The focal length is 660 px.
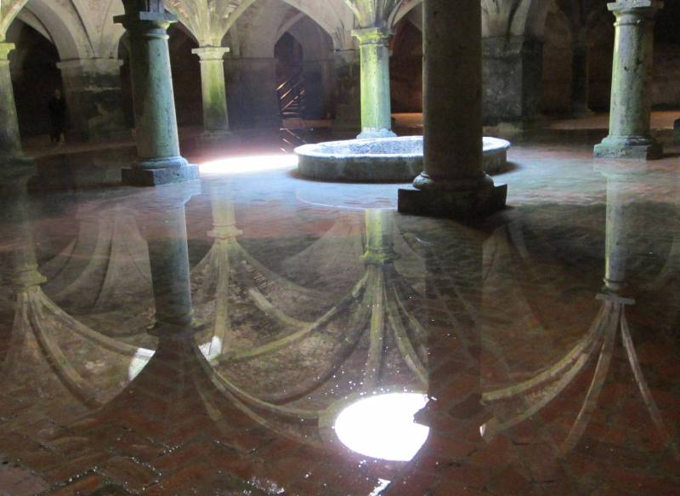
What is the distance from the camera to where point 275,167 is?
38.2ft

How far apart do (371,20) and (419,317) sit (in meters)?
11.5

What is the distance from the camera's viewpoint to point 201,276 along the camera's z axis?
4.83 m

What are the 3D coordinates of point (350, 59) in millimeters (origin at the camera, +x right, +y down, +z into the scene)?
(300, -5331, 18609)

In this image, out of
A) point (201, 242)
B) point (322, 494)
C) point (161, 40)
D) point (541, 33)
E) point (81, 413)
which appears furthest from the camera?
point (541, 33)

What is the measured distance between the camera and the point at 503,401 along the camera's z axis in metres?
2.77

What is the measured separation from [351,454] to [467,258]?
9.47ft

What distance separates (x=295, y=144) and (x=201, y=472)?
14.3 m

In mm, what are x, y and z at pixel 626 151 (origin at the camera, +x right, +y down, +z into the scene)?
(4566, -1542, 10484)

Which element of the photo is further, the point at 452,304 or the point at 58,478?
the point at 452,304

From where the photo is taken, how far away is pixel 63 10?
17594mm

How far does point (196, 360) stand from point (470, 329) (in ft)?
4.81

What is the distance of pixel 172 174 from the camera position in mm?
10039

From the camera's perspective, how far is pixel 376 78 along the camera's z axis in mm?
14320

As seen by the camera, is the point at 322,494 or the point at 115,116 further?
the point at 115,116

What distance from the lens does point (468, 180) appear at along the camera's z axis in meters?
6.76

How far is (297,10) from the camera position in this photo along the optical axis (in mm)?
20609

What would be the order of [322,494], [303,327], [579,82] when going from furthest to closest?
[579,82] → [303,327] → [322,494]

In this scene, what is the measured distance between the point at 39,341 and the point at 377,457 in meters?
2.25

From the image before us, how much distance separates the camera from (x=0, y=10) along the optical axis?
12867 millimetres

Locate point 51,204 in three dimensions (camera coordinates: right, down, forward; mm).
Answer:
(-3699, -556, 8445)

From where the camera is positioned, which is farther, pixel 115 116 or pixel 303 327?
pixel 115 116

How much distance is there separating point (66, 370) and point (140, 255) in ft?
7.67
